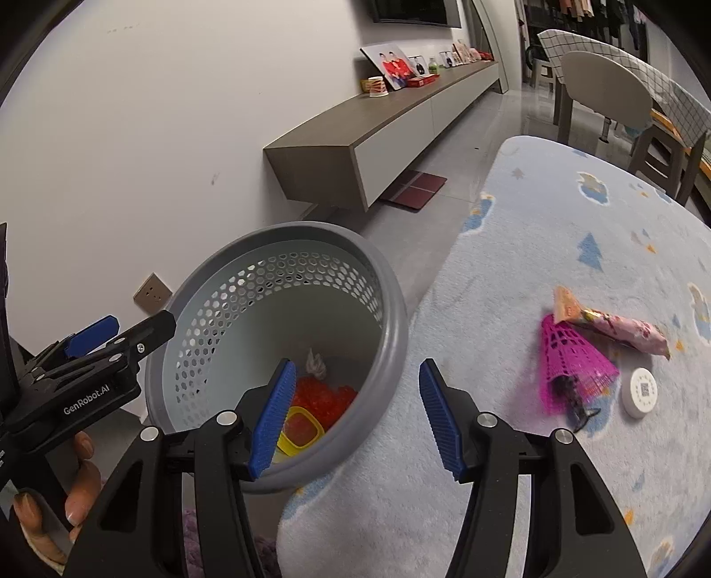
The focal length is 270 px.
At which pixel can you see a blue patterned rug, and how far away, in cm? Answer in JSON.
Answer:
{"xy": [555, 231], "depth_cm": 22.5}

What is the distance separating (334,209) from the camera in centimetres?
104.5

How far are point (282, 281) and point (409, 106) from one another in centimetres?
74.1

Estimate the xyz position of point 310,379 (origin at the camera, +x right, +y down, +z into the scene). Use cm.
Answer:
(-7.3, 11.9, 41.2)

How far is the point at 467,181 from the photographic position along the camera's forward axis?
1.009 meters

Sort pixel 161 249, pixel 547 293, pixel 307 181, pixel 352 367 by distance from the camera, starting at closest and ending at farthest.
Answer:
pixel 547 293
pixel 352 367
pixel 161 249
pixel 307 181

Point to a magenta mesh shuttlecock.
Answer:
(573, 364)

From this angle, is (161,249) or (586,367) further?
(161,249)

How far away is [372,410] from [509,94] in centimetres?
330.4

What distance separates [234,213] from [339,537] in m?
0.786

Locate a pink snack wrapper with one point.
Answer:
[622, 331]

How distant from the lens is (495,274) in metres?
0.214

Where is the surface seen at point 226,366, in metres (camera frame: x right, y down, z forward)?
(-0.176, 0.085, 0.334)

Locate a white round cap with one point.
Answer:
[641, 391]

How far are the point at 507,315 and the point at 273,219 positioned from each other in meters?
0.803

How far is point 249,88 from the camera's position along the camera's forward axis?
0.550 m

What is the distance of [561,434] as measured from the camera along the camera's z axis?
0.199ft

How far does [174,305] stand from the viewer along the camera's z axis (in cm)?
26.3

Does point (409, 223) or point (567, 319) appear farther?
point (409, 223)

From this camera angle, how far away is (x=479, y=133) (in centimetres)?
129.9

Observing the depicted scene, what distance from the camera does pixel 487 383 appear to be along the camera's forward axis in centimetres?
16.7
